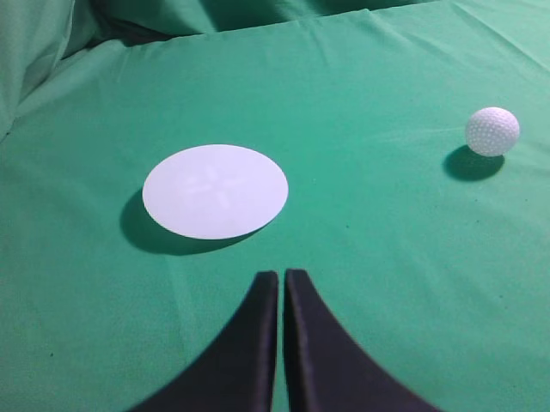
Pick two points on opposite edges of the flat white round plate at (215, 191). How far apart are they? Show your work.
True size ~ 11.8 cm
Edge pixels: (143, 191), (288, 191)
Size in pixels = 288 - 143 = 145 px
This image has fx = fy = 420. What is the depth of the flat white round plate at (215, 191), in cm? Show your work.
Depth = focal length * true size / size in pixels = 420 * 11.8 / 145 = 34.2 cm
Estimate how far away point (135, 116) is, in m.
0.473
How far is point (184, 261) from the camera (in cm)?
30.0
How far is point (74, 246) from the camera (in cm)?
32.1
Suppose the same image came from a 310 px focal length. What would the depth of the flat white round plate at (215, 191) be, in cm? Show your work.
Depth = focal length * true size / size in pixels = 310 * 11.8 / 145 = 25.2 cm
